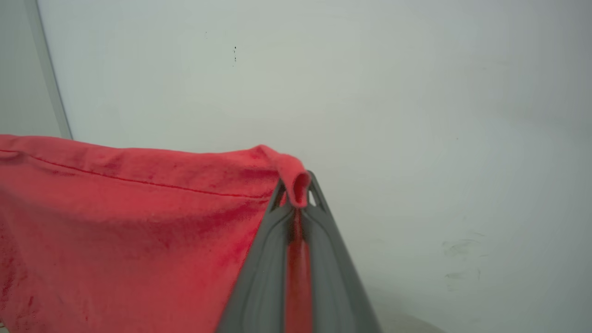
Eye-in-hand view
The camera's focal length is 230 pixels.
how far past the pale wall at (370, 92) is the spot at (200, 85), depth-wise
In cm, please.
11.5 cm
Need depth of the spot at (74, 128) from the camera. In cm, please.
84.9 cm
Estimate how far from the lens the spot at (477, 202) is. In cm, please.
52.3 cm
What's the z-distance of the spot at (130, 59) from the camera? In cm, please.
67.1 cm
